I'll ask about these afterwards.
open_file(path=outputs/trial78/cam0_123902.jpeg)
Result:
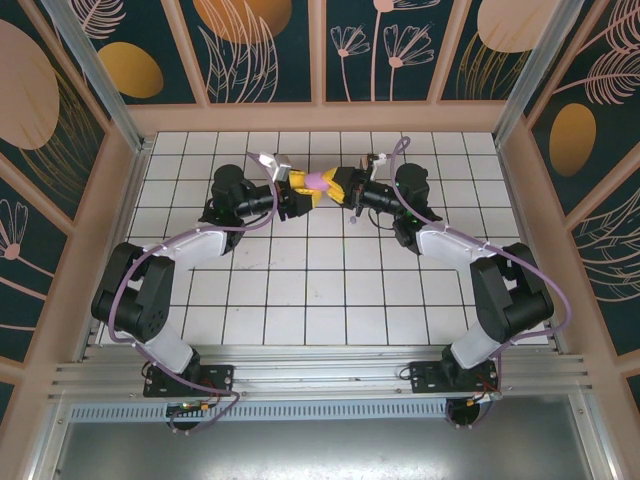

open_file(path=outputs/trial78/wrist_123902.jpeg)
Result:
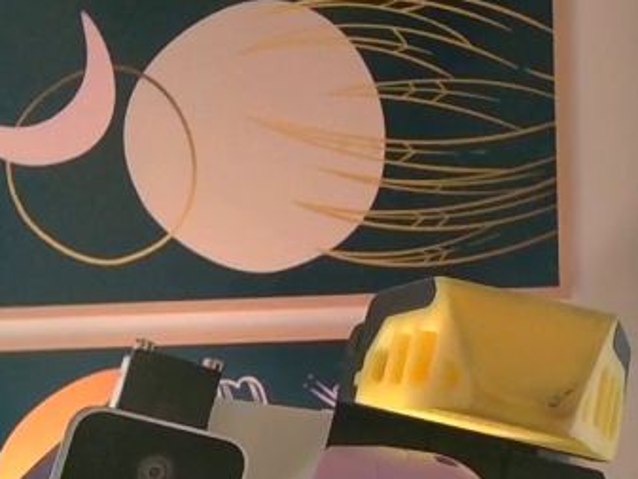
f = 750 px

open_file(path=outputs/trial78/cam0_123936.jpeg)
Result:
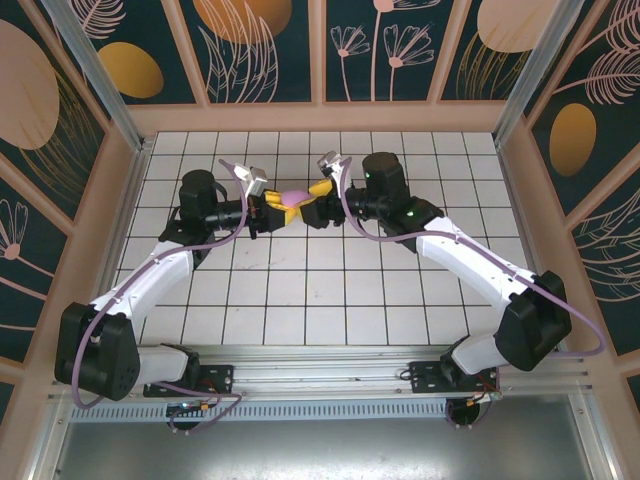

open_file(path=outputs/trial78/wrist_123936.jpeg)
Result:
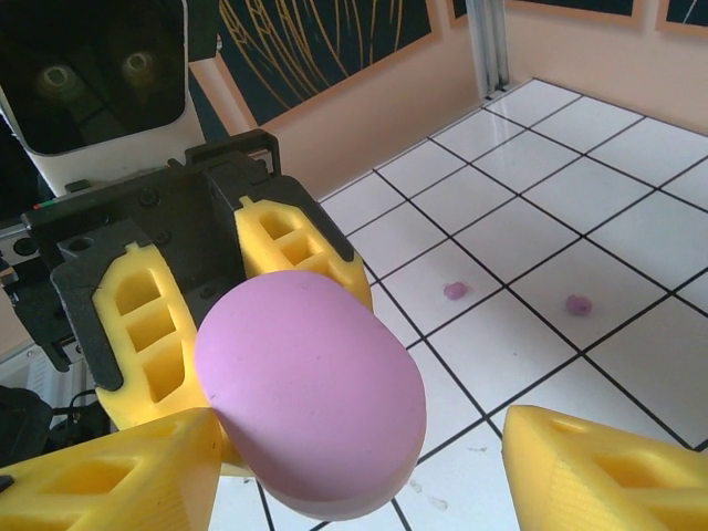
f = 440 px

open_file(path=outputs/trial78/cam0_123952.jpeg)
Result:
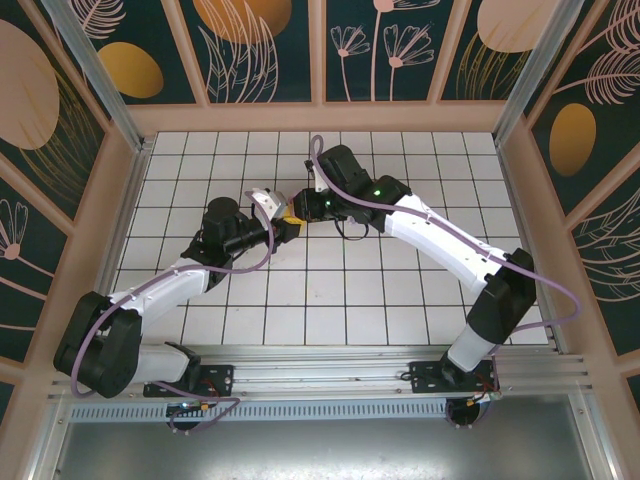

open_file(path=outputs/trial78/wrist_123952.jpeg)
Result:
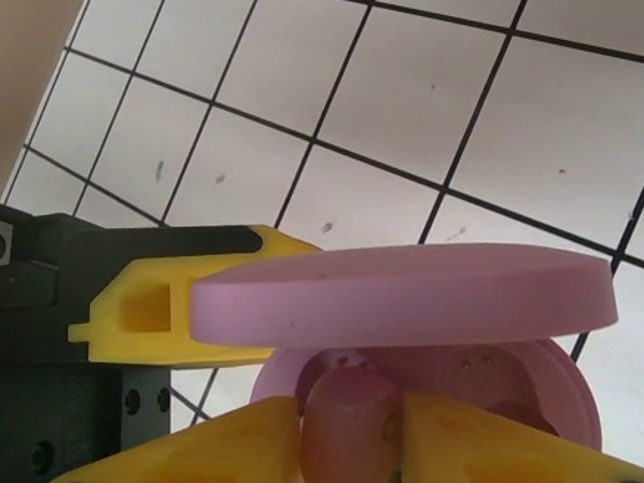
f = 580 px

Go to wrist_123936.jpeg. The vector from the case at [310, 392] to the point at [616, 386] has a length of 348 mm.
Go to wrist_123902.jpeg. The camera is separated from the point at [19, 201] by 763 mm.
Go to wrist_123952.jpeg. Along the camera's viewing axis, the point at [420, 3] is 362 mm out.
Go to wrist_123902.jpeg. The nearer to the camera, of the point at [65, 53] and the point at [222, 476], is the point at [222, 476].
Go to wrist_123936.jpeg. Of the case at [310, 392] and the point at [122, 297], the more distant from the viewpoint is the point at [122, 297].
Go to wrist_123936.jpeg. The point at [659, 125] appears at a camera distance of 526 mm.
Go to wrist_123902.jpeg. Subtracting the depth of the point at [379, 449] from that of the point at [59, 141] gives 668 mm.
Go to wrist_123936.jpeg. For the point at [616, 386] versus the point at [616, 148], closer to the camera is the point at [616, 386].
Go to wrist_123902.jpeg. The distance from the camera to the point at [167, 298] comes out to 743 mm.
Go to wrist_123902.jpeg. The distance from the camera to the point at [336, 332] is 725 mm.
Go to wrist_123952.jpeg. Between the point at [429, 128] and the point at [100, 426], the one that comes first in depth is the point at [100, 426].
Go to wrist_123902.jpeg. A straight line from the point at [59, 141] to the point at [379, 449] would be 726 mm long.
